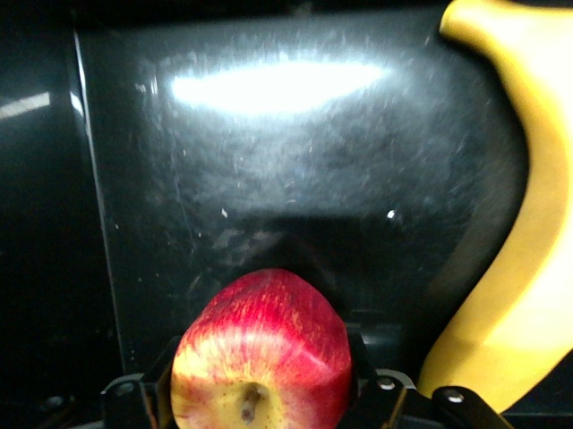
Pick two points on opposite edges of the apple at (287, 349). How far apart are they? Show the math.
Real size ≈ 6.5 cm
Endpoints: (177, 349), (350, 349)
Size in the image = 350 - 177 = 173 px
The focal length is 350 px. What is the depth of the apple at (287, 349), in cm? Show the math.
Distance = focal length × real size / size in the image = 350 × 6.5 / 173 = 13.2 cm
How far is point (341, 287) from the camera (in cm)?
17.8
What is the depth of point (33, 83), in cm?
14.6
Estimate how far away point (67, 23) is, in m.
0.162
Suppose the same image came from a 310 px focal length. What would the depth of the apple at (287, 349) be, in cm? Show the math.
Distance = focal length × real size / size in the image = 310 × 6.5 / 173 = 11.6 cm
